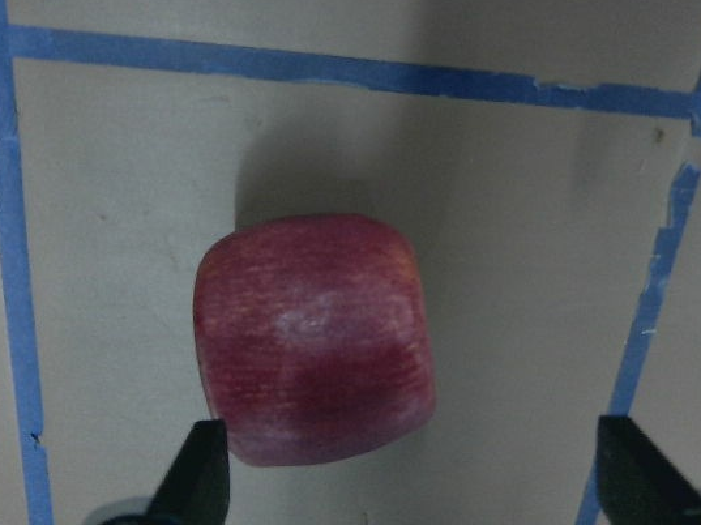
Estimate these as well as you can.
Estimate depth: the maroon apple.
Options: 52.9cm | 29.2cm | 16.1cm
=> 16.1cm
Lateral offset, tool tip to the maroon apple?
Options: 2.5cm left | 2.5cm right
=> 2.5cm left
Teleop question: on the wrist feed, do I drive up or down to aim at the maroon apple?
Options: up | down
=> up
